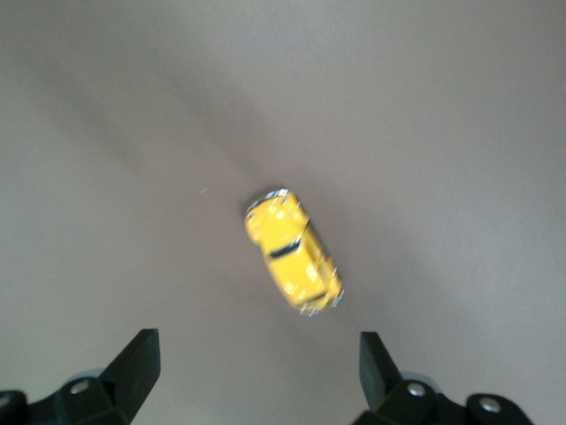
teleop check: sideways distance from claw to the car? 0.028 m to the right
find the forward offset of the car from the fingertips along the tool axis approx. 0.110 m
